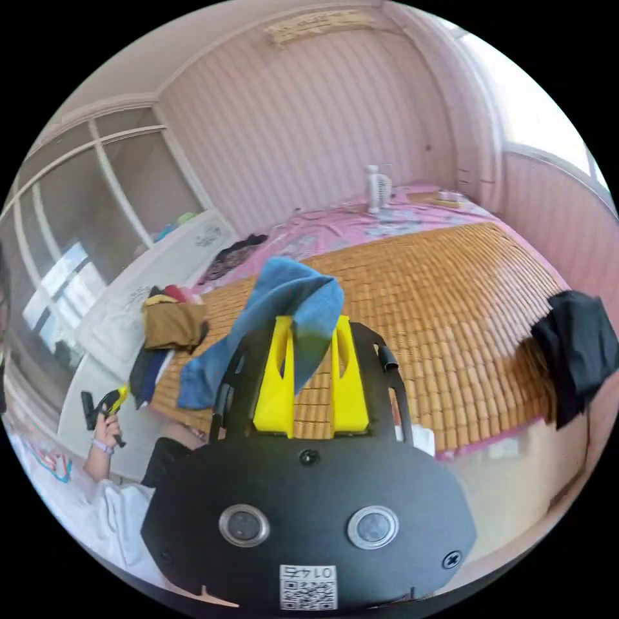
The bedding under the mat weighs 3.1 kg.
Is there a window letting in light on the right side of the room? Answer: Yes, there is a bright window at the upper right.
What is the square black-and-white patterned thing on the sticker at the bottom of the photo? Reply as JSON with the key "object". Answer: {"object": "QR code"}
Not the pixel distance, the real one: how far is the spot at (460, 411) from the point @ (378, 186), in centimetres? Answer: 103.6 cm
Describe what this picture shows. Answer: A gripper with yellow fingers holds a blue cloth over a bed covered with a brown mat, with clothes lying around the edges and a person's arm at the left.
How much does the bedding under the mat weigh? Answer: The bedding under the mat weighs 3.1 kg.
